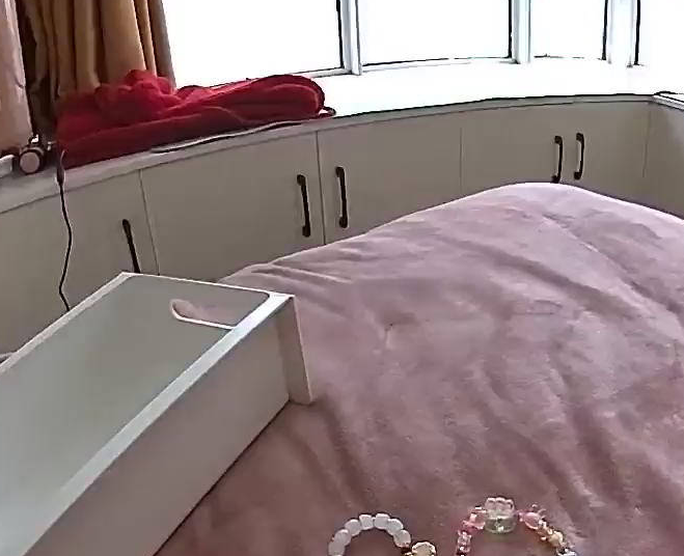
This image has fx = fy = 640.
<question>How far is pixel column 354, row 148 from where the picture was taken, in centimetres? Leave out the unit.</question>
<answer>128.2</answer>
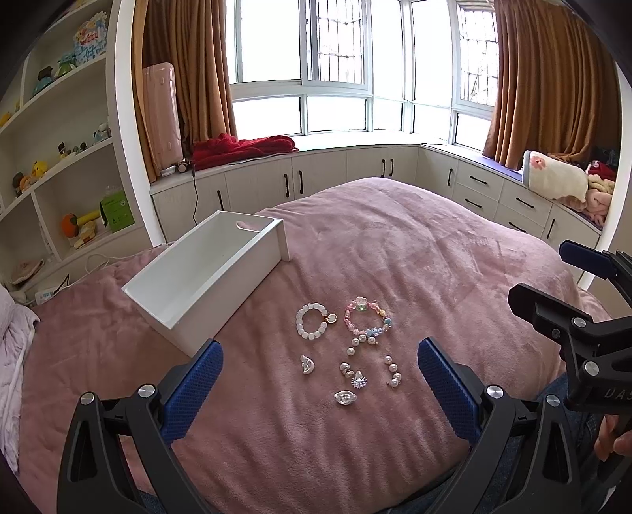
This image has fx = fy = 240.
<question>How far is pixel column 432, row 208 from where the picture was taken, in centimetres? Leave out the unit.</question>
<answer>64.0</answer>
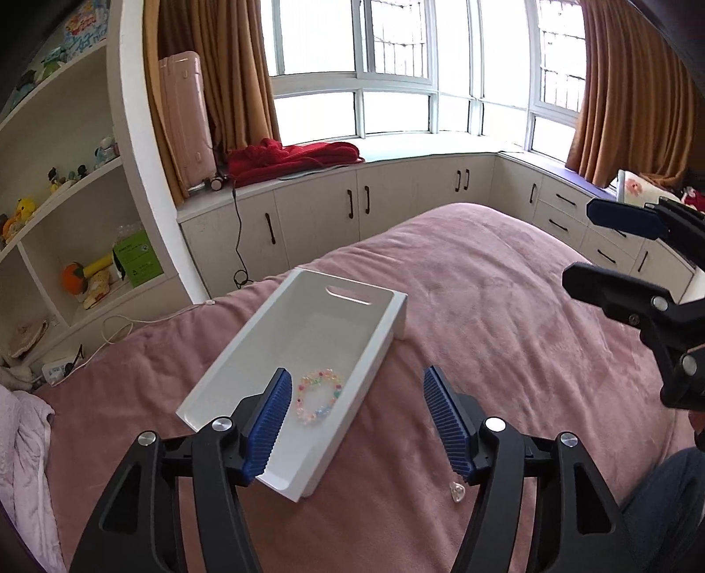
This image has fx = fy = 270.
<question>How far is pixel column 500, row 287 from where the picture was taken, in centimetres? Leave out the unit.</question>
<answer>48.6</answer>
